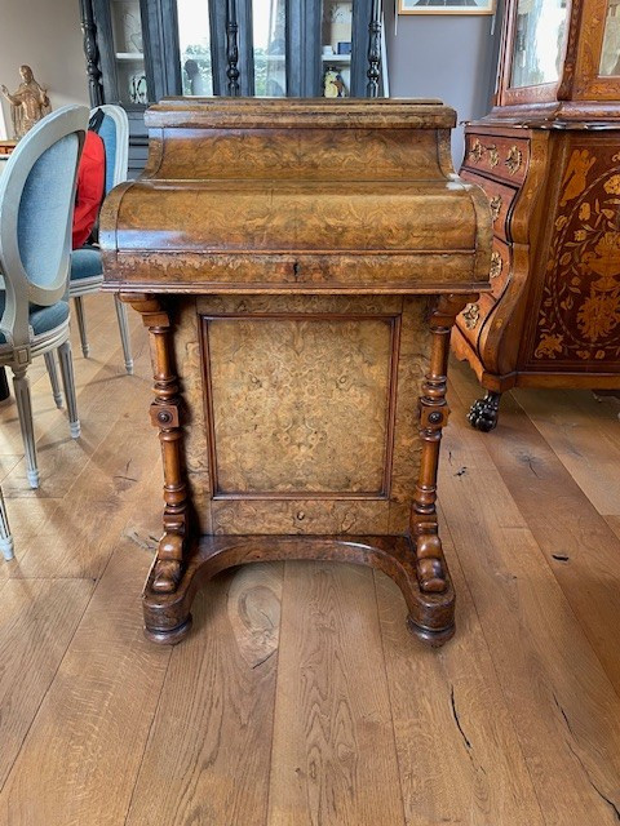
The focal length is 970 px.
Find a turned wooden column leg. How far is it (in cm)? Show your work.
Location: (169, 445)
Opposite edges: (156, 298), (175, 590)
Size in pixels = √((175 - 156)² + (590 - 298)²) = 293 px
Actual size ≈ 46.0 cm
Depth = focal length · actual size / size in pixels = 970 · 46.0 / 293 = 152.3 cm
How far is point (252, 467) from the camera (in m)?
1.606
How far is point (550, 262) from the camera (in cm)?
209.7
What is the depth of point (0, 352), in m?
1.765
